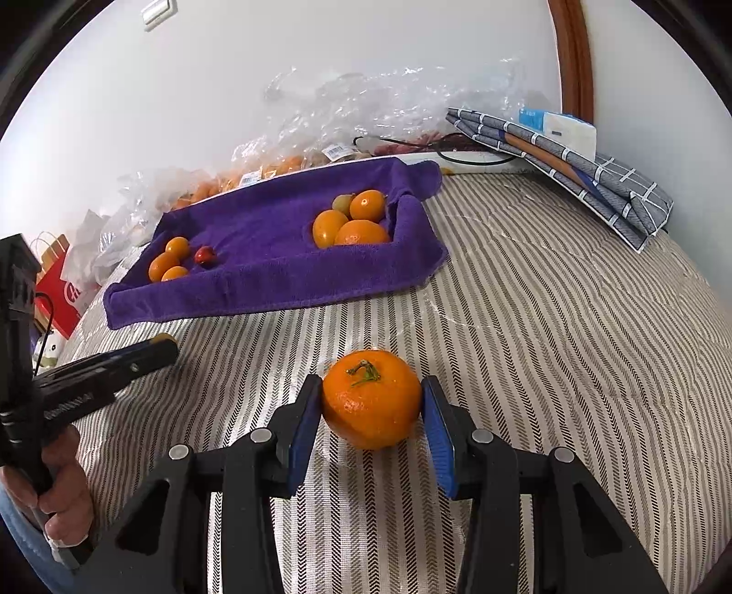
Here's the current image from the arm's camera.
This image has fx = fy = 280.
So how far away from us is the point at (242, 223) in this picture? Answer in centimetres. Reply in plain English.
That's 32.6 cm.

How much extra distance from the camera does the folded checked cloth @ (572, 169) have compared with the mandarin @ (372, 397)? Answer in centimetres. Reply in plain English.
Estimated 10.9 cm.

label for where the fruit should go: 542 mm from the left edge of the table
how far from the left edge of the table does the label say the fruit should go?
the label says it should go 542 mm from the left edge.

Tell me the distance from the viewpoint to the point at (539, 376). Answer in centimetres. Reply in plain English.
Estimated at 13.1 cm.

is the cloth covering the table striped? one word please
yes

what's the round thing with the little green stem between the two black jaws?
an orange citrus fruit

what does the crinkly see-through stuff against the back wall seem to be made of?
clear plastic

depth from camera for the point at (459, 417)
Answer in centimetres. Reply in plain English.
That's 8.5 cm.

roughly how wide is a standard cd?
about 12 cm

